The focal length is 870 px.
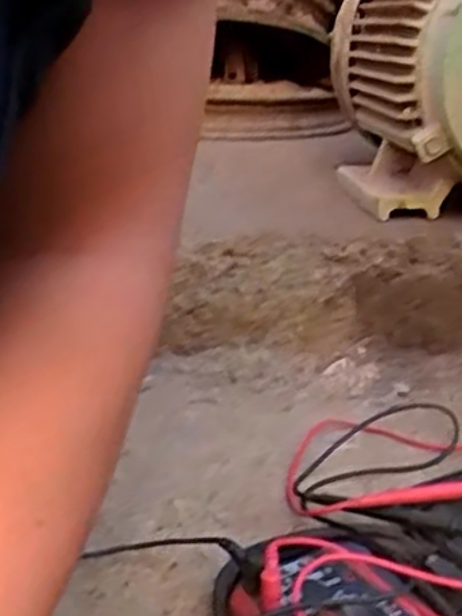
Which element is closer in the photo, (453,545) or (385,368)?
(453,545)

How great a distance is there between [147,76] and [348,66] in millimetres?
629

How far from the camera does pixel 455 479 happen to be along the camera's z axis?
0.59 m

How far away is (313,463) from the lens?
63.3 cm

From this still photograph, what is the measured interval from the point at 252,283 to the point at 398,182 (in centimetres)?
16.6

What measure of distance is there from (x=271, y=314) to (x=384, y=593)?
1.067 feet

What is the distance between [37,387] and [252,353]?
480 millimetres

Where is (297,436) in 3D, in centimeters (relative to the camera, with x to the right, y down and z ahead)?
(5.1, 9.9, 66.8)

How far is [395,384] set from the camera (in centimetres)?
71.9

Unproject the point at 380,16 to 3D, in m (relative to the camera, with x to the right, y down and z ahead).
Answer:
(0.126, -0.246, 0.731)

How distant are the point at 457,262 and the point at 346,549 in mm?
317

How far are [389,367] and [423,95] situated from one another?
0.23 meters

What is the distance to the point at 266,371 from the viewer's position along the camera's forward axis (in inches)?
28.81

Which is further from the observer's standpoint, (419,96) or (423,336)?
(423,336)

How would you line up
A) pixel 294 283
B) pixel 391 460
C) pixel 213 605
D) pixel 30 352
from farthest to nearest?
pixel 294 283 > pixel 391 460 > pixel 213 605 > pixel 30 352

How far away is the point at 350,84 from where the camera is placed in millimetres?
843

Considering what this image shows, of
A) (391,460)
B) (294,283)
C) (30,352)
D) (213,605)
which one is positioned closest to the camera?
(30,352)

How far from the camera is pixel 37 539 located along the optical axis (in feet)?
0.86

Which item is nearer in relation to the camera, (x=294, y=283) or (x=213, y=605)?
(x=213, y=605)

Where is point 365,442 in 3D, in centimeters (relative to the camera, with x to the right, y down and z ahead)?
(10.1, 10.2, 64.7)

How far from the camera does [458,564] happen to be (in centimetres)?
50.5

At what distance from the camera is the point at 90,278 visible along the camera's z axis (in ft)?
0.86

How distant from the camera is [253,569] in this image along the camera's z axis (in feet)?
1.50
